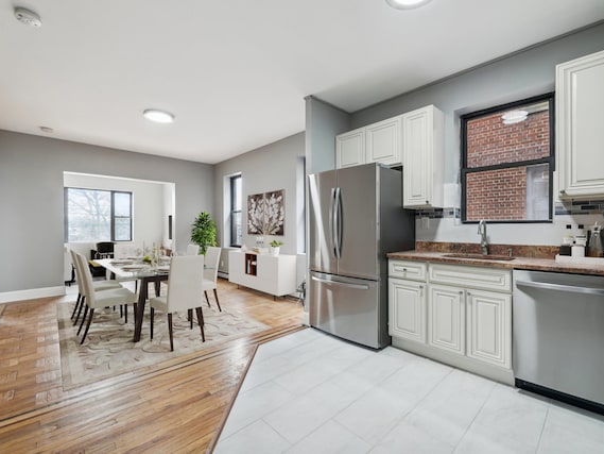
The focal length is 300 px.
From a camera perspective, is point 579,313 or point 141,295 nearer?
point 579,313

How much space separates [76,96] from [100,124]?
101 centimetres

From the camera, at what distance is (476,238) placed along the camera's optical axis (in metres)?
2.86

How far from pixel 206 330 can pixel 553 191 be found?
359 cm

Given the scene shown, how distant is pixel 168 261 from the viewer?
13.6 feet

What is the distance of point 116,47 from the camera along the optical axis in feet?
8.39

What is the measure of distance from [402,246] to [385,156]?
3.12 feet

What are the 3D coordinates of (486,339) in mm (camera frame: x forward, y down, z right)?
(2241, 842, 1383)

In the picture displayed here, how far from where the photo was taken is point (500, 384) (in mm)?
2220

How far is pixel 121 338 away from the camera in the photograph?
10.4ft

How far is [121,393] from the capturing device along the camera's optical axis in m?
2.15

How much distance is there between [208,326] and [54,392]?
1.52 metres

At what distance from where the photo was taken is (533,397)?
2047 millimetres

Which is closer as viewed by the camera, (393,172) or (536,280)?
(536,280)

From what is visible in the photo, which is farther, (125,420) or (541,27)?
(541,27)

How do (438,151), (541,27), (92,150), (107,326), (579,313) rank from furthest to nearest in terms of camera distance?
(92,150)
(107,326)
(438,151)
(541,27)
(579,313)

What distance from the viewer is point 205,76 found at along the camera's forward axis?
3.06 meters

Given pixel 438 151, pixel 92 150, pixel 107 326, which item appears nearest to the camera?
pixel 438 151

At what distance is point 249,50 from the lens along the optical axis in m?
2.61

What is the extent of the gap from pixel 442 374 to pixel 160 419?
6.70 ft

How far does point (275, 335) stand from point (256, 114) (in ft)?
9.33

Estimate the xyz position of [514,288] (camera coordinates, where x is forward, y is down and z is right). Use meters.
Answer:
(2.12, 0.44, 1.50)

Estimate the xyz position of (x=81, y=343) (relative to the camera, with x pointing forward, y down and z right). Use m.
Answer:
(3.03, 1.16, -2.19)
